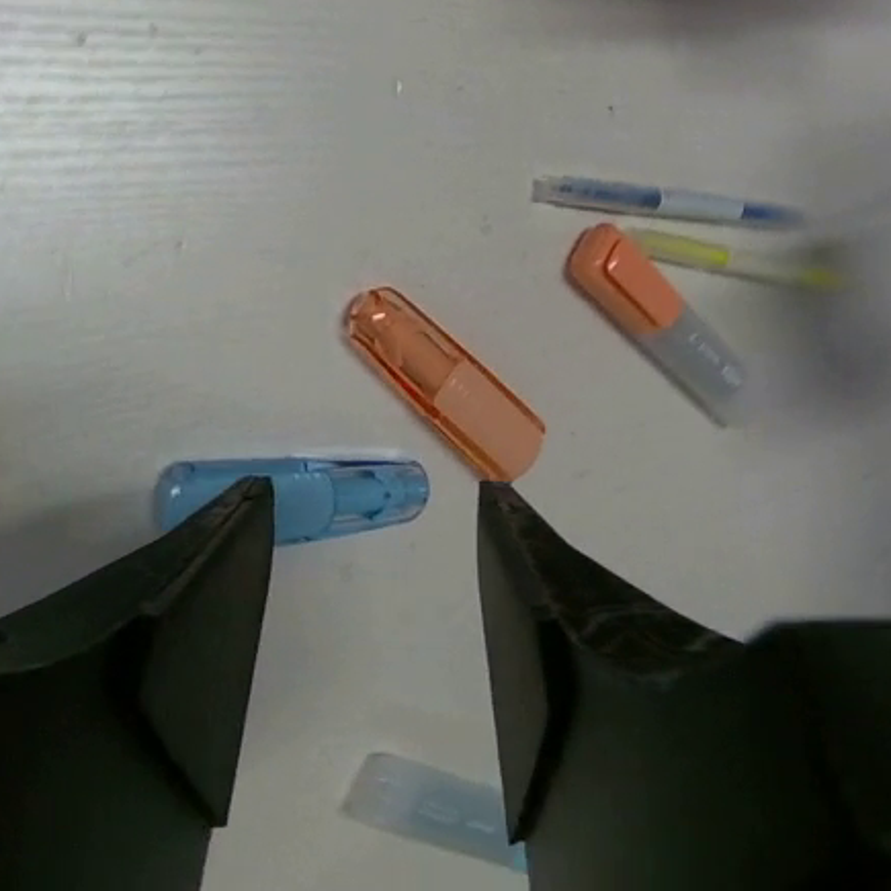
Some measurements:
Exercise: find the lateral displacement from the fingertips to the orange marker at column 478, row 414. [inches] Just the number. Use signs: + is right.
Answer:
1.2
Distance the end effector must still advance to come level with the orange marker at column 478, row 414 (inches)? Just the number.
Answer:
3.3
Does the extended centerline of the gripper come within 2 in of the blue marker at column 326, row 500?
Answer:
No.
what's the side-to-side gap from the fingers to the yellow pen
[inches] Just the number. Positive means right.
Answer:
6.4
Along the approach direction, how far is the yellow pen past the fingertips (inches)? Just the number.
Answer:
7.3
